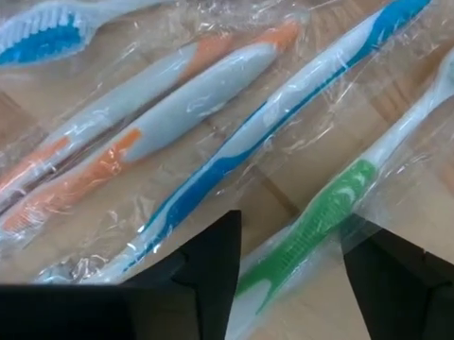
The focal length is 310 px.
Q: After a vertical flip (top swapped with bottom), which half of the image would the green brush seen at (340, 204) be in, right or left?
A: right
Q: Could the gripper sweep through the whole right half of the photo and hit the green brush seen at (340, 204)?
A: yes
